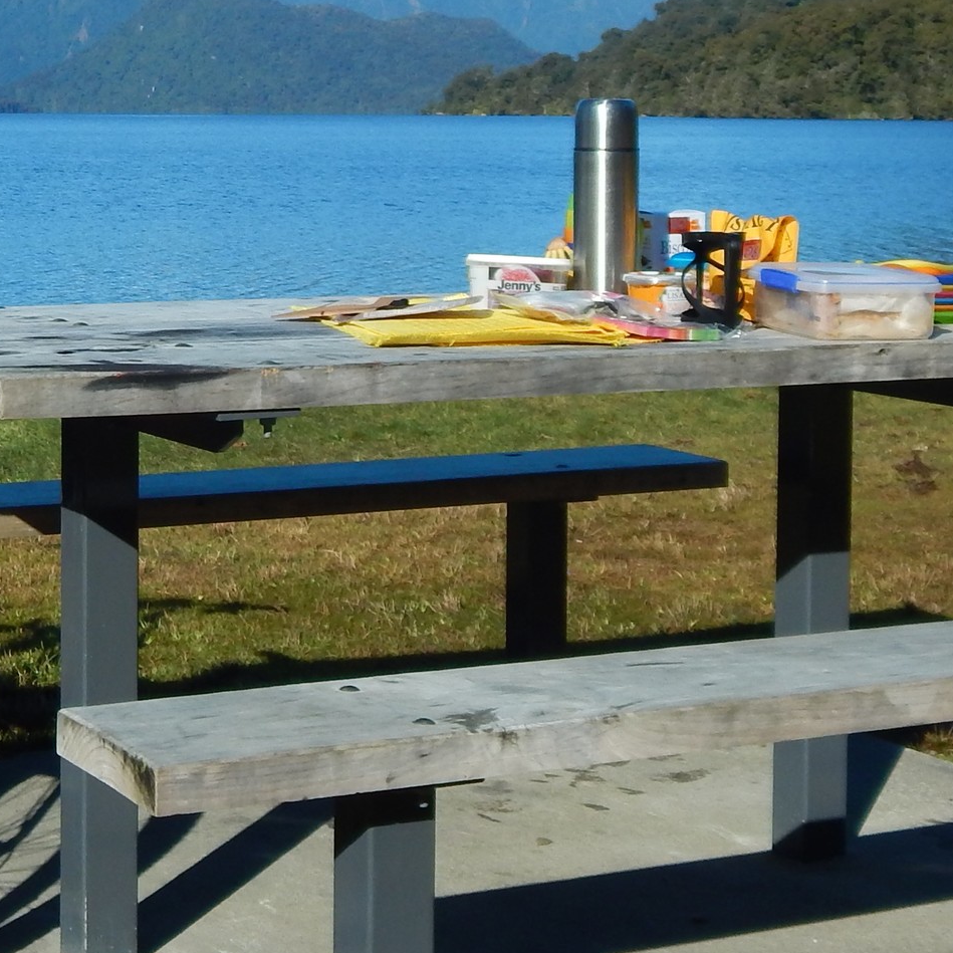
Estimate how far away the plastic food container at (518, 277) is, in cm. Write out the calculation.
Endpoints: (466, 274), (571, 274)
True span ≈ 21.8 cm
Span in pixels = 571 - 466 = 105 px
Focal length ≈ 2120 px
Distance = focal length * true span / span in pixels = 2120 * 21.8 / 105 = 440.2 cm
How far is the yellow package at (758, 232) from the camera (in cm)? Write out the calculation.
Endpoints: (708, 226), (799, 233)
True span ≈ 19.3 cm
Span in pixels = sqrt((799 - 708)^2 + (233 - 226)^2) = 91 px
Distance = focal length * true span / span in pixels = 2120 * 19.3 / 91 = 449.6 cm
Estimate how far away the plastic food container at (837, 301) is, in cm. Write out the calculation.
Endpoints: (755, 301), (934, 301)
True span ≈ 33.9 cm
Span in pixels = 934 - 755 = 179 px
Distance = focal length * true span / span in pixels = 2120 * 33.9 / 179 = 401.5 cm
